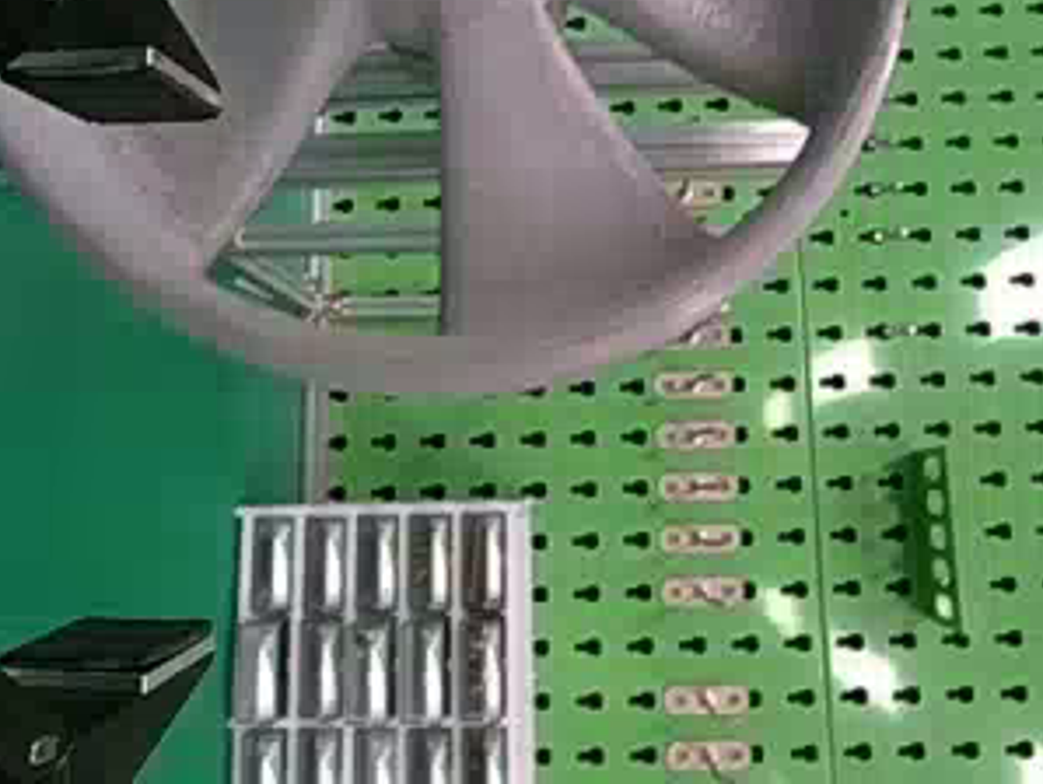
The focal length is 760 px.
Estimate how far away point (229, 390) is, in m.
0.596
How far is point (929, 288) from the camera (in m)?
0.758
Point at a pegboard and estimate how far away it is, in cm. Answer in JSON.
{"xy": [1027, 320], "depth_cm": 74.6}
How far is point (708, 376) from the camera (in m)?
0.748
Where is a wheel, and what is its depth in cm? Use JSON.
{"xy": [589, 274], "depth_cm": 22.9}
